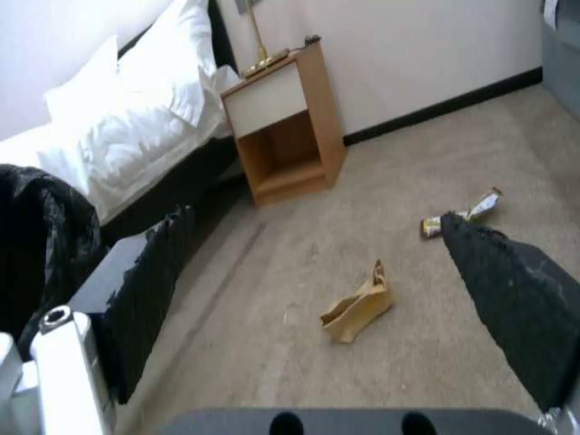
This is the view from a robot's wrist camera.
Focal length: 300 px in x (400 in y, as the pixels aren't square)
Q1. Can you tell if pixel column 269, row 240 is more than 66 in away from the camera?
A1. No.

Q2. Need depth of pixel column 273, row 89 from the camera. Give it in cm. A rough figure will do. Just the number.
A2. 121

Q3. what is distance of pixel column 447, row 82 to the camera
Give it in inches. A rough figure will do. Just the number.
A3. 52

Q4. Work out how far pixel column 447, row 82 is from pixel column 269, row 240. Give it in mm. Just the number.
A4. 967

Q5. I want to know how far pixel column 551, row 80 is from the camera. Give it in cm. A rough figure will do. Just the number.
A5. 108

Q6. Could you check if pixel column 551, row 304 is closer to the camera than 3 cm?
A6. No.

